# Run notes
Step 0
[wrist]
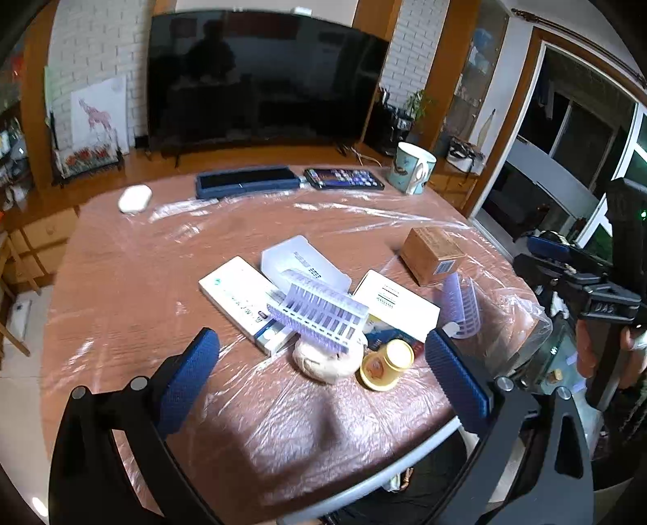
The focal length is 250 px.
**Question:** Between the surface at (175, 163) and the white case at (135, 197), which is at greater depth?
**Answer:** surface at (175, 163)

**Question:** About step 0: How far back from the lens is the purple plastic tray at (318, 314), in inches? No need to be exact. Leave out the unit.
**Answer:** 7

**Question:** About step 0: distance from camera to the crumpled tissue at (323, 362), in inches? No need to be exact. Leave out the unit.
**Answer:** 7

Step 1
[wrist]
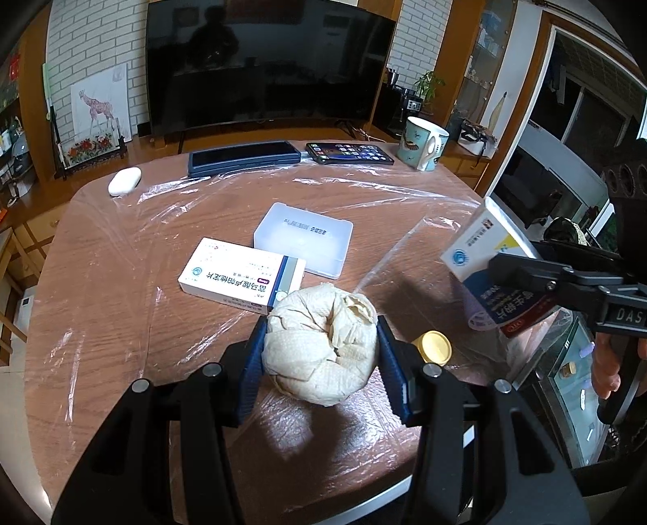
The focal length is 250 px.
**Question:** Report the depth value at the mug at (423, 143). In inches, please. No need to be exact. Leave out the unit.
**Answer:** 15

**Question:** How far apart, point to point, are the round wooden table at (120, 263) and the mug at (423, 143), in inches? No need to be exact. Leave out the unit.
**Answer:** 18

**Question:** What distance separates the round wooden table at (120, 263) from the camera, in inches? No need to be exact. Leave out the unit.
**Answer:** 7

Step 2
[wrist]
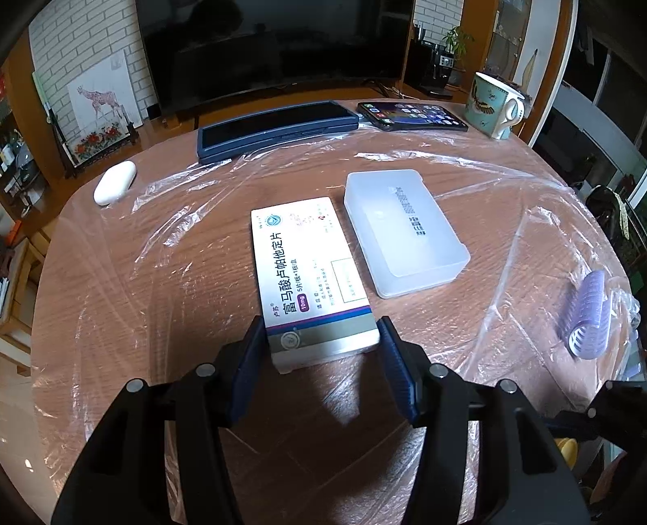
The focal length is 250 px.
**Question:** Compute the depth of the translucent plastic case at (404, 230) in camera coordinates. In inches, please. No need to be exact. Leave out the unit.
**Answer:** 5

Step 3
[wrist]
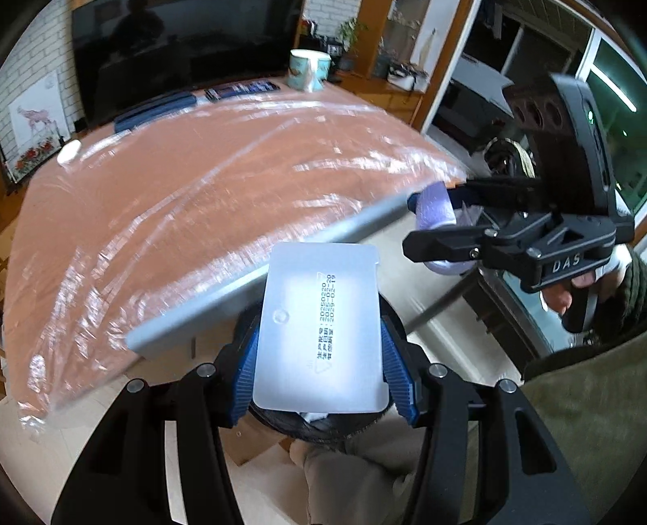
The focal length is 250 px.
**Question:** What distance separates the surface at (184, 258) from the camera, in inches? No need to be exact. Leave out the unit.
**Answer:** 7

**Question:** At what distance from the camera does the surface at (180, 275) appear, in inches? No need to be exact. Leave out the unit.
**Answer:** 7

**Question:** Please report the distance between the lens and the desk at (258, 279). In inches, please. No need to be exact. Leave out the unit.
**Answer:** 7

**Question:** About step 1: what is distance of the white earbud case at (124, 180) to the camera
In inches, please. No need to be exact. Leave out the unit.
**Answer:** 10

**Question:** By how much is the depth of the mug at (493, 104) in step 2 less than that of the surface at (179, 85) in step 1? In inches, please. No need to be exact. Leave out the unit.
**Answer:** 21

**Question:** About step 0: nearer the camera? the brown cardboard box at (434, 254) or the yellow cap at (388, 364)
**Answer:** yellow cap

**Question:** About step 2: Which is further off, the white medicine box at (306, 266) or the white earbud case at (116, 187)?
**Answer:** white earbud case

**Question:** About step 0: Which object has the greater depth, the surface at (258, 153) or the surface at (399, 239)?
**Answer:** surface at (258, 153)

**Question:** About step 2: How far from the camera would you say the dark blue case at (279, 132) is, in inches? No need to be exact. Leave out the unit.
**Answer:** 8

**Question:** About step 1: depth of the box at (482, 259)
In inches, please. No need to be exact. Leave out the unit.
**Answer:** 5

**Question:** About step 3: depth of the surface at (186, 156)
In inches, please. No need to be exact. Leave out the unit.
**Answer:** 10

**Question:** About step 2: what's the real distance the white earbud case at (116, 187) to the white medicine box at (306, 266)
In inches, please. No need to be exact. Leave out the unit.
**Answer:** 8

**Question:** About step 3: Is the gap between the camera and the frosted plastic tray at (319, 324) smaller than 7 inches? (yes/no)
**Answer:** yes

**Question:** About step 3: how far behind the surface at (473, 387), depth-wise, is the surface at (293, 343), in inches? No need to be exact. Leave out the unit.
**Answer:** 1

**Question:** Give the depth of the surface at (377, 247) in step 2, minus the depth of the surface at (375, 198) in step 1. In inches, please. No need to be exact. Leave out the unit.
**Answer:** -7

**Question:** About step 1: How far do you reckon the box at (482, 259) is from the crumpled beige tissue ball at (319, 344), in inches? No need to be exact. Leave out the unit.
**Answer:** 4

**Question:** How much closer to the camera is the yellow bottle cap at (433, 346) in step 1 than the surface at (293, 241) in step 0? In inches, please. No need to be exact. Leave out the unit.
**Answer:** 5

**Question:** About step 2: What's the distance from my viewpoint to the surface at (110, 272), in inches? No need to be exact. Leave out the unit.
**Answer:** 5

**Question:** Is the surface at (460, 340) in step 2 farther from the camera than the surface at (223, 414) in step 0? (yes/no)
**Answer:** no

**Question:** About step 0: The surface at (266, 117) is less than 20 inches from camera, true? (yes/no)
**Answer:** no

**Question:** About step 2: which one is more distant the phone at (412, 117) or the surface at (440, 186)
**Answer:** phone at (412, 117)

